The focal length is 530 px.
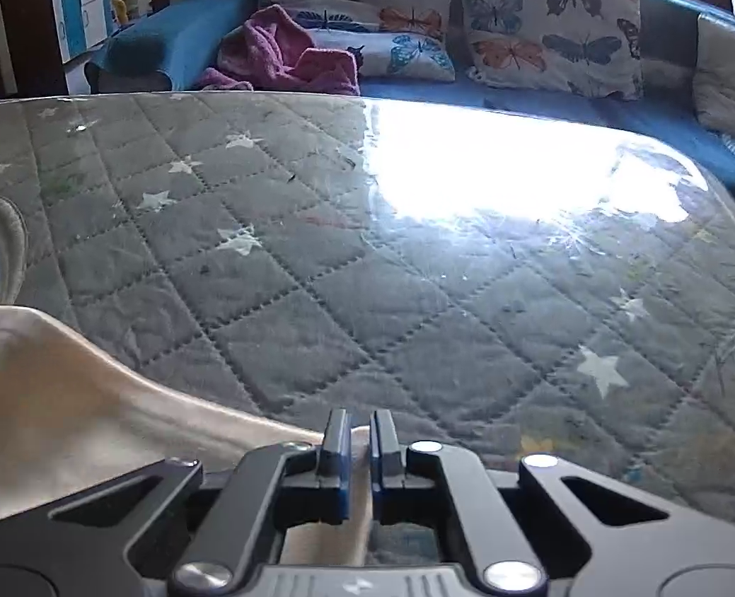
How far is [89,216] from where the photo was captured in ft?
0.959

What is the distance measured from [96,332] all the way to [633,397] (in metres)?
0.245

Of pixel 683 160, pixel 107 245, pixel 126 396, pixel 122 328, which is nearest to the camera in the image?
pixel 126 396

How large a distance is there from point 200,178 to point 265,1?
1.430 m

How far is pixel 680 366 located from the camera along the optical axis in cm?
22.2

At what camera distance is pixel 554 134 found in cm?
40.2

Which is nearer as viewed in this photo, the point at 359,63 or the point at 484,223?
the point at 484,223

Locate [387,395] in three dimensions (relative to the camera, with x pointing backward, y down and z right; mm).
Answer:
(-207, 38, 8)

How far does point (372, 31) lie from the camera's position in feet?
4.610

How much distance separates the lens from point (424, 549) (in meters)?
0.146

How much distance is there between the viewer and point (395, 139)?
14.67 inches

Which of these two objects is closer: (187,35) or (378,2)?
(187,35)

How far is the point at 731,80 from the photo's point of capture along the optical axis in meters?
1.381

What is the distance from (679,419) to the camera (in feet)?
0.653

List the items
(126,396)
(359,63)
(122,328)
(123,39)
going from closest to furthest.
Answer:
(126,396), (122,328), (123,39), (359,63)

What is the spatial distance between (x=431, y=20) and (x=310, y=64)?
475mm

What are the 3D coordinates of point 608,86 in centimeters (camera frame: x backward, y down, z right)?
(-142.5, -65.8, 75.6)

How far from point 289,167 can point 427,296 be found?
5.71 inches

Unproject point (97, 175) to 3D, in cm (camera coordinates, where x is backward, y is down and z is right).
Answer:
(-32.8, -8.7, -18.9)

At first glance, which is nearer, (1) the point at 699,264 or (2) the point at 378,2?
(1) the point at 699,264

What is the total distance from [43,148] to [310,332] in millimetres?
312

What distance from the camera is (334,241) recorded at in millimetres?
278

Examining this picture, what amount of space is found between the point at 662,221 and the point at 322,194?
0.747ft
